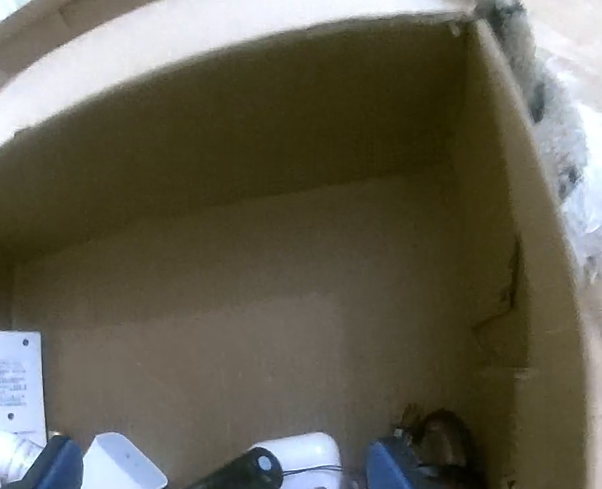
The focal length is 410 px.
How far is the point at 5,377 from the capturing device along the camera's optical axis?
17.7 centimetres

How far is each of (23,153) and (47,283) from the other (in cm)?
12.2

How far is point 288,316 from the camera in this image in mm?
189

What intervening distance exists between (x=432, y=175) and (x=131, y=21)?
6.94 inches

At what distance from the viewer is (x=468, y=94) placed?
12.6cm

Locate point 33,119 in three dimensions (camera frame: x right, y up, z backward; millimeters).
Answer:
(-93, 51, -123)

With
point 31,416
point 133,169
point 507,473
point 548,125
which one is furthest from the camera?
point 548,125

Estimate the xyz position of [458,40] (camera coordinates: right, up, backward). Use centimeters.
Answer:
(5.0, 6.4, -10.9)

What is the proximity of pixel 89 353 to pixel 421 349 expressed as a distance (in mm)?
175

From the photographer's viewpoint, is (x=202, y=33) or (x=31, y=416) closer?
(x=202, y=33)

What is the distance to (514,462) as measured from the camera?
0.115 m

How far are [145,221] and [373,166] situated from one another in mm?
121

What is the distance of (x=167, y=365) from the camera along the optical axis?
0.627 ft

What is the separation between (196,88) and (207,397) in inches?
5.46

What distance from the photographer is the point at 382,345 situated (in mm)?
178

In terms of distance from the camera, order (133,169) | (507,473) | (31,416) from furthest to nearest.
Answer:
(31,416) > (133,169) > (507,473)

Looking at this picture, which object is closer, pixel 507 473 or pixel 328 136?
pixel 507 473

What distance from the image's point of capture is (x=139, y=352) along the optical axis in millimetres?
196

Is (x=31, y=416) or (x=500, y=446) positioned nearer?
(x=500, y=446)

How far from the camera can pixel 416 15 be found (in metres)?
0.104

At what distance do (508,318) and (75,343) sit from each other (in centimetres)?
21.7

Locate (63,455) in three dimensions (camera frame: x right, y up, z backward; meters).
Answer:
(-0.059, -0.052, -0.080)

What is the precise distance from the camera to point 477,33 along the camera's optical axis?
102 millimetres
